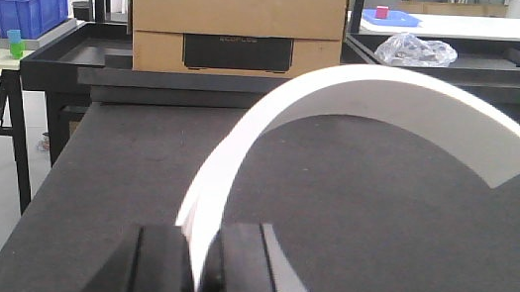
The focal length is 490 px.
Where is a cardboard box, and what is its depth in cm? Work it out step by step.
Position in the image: (221, 24)
Opposite edges: (131, 20), (344, 28)
Span in pixels = √((344 - 131)² + (28 - 20)²) = 213 px
Actual span ≈ 45.8 cm
Depth = focal length × actual span / span in pixels = 490 × 45.8 / 213 = 105.4 cm
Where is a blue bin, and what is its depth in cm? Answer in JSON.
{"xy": [30, 4], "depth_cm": 166.3}
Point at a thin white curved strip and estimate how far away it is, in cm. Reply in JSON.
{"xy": [417, 103], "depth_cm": 17.6}
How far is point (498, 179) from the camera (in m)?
0.18
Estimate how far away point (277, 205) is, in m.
0.73
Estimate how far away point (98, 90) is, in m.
1.10
